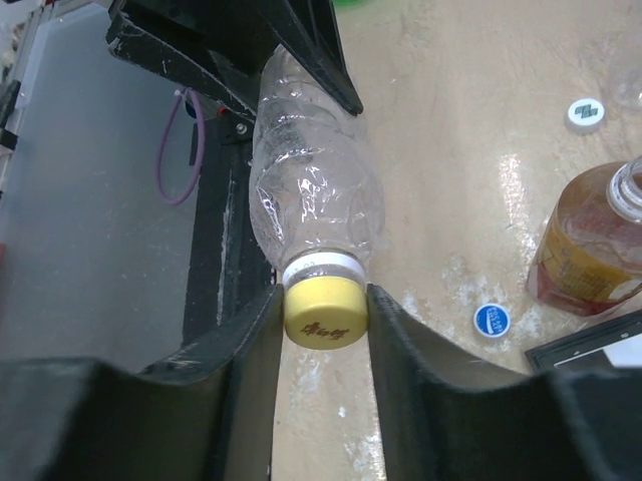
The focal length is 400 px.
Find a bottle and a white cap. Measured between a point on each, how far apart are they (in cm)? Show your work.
Bottle: pixel (315, 187), depth ≈ 15.5 cm
White cap: pixel (585, 114), depth ≈ 35.5 cm
Difference in the image plane ≈ 25.7 cm
Depth difference = 35.5 − 15.5 = 20.0 cm
Total distance = √(difference in the image plane² + depth difference²) = √(25.7² + 20.0²) = 32.6 cm
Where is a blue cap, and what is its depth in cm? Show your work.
Pixel: (492, 320)
Edges: (492, 304), (492, 337)
Apparent size = 337 − 304 = 33 px
Actual size ≈ 2.7 cm
Depth = focal length × actual size ÷ apparent size = 400 × 2.7 ÷ 33 = 32.7 cm
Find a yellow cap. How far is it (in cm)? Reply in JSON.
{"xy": [326, 310], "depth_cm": 12.7}
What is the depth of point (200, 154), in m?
0.499
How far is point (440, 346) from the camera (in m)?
0.087
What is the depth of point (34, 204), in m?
0.611
